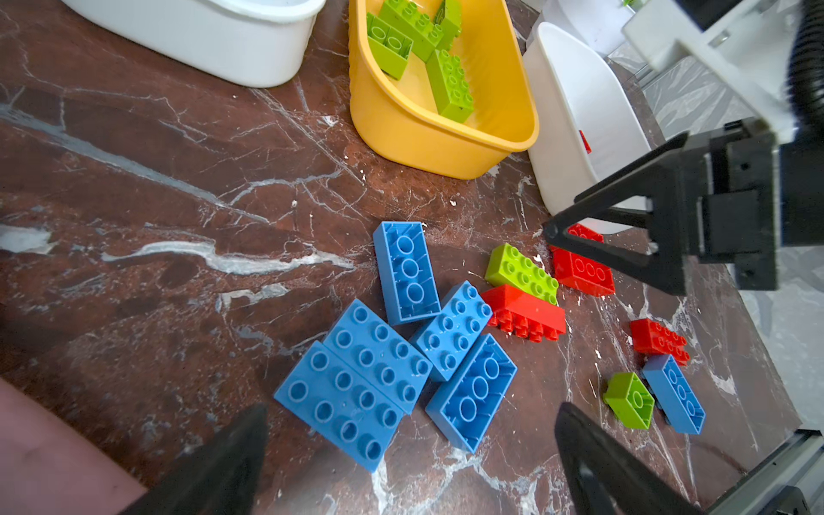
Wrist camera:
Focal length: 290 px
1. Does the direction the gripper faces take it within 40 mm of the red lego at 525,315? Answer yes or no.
no
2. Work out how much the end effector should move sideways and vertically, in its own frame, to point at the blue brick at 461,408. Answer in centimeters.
3.5 cm to the right, 7.9 cm down
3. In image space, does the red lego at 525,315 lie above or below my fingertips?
above
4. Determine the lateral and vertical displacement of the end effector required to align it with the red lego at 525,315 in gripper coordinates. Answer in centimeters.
8.8 cm to the right, 4.7 cm down
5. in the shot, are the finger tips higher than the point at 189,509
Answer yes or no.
yes
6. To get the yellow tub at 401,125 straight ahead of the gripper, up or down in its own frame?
up
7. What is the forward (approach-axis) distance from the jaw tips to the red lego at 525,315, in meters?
0.114 m
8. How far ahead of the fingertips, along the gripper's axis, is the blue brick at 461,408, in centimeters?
6.4 cm
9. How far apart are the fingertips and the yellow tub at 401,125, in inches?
6.9 in
